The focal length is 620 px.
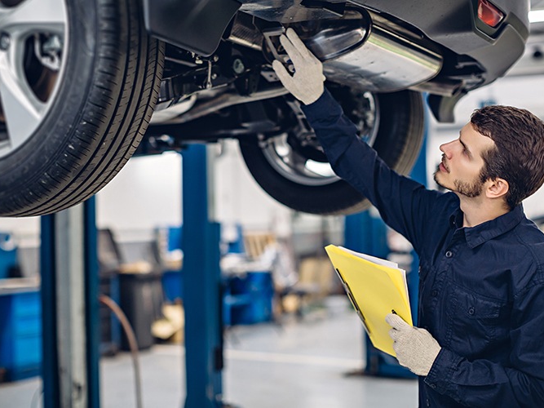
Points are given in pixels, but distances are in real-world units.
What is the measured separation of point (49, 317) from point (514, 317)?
92.4 inches

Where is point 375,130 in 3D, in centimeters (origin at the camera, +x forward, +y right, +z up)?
(208, 35, 24)

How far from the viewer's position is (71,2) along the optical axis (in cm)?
107

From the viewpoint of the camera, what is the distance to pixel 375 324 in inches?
62.9

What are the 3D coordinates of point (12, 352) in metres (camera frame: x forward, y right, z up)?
(5.37, -2.22, -1.28)

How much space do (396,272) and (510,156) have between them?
39 centimetres

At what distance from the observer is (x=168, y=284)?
7655mm

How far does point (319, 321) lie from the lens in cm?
850

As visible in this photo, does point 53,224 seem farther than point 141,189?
No

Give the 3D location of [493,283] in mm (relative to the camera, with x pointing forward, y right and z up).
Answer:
(1392, 496, -178)

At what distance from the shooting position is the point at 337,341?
6.96m

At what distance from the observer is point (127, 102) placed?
3.71 ft

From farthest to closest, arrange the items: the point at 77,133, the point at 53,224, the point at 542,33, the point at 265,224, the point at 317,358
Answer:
the point at 265,224
the point at 317,358
the point at 542,33
the point at 53,224
the point at 77,133

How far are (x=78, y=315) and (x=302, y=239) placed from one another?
27.4 feet

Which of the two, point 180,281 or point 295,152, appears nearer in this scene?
point 295,152

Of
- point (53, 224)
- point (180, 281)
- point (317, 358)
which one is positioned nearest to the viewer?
point (53, 224)

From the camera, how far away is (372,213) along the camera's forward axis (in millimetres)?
5528

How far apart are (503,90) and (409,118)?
24.1 feet

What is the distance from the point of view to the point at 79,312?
3.07 metres

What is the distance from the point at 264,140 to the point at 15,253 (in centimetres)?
454

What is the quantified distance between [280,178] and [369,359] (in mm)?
3385

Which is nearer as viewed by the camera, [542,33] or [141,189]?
[542,33]

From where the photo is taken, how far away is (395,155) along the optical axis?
2.06 m
